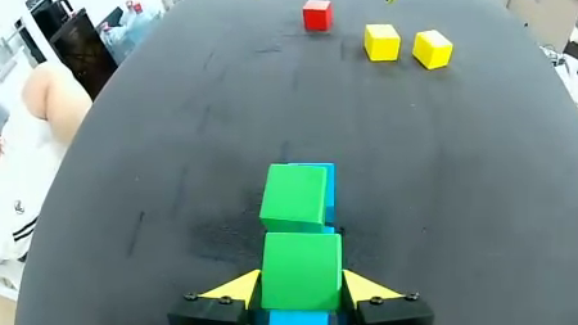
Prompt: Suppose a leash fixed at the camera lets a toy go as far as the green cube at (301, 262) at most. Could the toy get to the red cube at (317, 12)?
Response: no

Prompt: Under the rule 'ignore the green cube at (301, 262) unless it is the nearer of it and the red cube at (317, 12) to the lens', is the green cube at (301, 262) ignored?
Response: no

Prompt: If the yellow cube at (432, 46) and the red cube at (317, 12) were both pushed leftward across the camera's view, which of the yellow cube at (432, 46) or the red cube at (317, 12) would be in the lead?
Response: the red cube

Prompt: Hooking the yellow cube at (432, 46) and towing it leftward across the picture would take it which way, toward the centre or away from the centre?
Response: toward the centre

